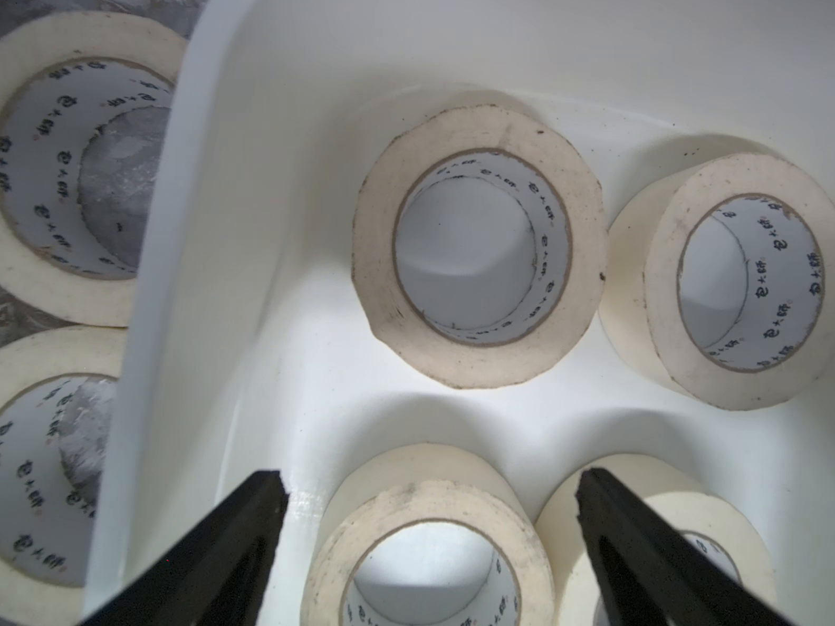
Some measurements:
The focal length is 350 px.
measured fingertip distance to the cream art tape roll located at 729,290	0.214 m.
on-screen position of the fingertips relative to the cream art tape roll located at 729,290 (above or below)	Below.
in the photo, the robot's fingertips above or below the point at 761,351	Below.
